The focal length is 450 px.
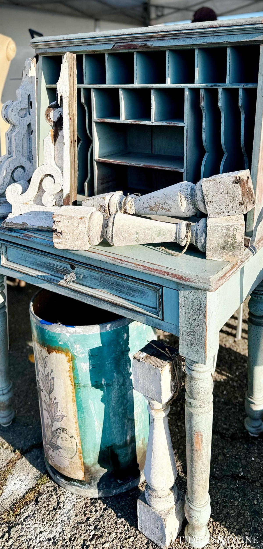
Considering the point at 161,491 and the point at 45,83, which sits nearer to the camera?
the point at 161,491

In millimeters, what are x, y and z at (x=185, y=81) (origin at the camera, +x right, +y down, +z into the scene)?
(225, -797, 1859)

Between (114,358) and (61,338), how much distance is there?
0.77ft

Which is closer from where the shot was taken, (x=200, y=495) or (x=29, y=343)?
(x=200, y=495)

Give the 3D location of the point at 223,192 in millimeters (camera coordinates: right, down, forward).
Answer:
(290, -258, 1411)

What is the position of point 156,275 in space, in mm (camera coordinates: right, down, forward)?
(81, 4, 1430)

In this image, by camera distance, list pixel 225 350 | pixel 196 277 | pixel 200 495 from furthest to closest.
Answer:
pixel 225 350 → pixel 200 495 → pixel 196 277

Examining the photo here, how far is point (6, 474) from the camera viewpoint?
218cm

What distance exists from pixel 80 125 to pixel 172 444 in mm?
1661

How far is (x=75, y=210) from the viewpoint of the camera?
155 cm

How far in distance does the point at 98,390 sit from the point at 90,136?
117 cm

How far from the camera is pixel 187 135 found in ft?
5.78

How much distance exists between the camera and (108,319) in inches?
94.4

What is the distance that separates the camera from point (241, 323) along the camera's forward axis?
327 centimetres

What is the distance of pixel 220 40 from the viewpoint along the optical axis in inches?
60.2

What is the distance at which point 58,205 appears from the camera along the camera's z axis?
6.19ft

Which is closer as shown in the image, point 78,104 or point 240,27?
point 240,27

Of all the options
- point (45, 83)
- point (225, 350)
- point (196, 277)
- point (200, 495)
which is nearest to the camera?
point (196, 277)

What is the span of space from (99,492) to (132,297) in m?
0.99

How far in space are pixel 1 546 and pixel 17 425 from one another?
2.40 ft

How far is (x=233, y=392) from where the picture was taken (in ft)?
8.69

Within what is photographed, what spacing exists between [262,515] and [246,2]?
474 centimetres

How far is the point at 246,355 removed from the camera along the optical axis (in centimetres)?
303
